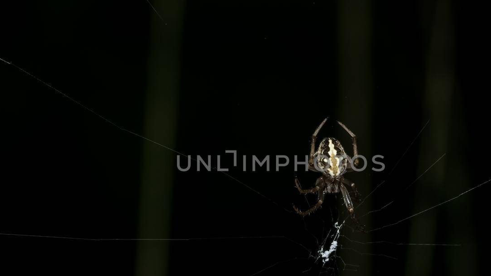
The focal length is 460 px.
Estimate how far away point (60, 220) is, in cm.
5.3
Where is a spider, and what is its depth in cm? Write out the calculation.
Pixel: (329, 170)
Opposite edges: (320, 207), (337, 121)
Apparent size = √((337 − 320)² + (207 − 121)²) = 88 px
True size ≈ 1.4 cm
Depth = focal length × true size / apparent size = 460 × 1.4 / 88 = 7.3 cm
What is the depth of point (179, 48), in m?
0.062
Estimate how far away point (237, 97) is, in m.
0.065
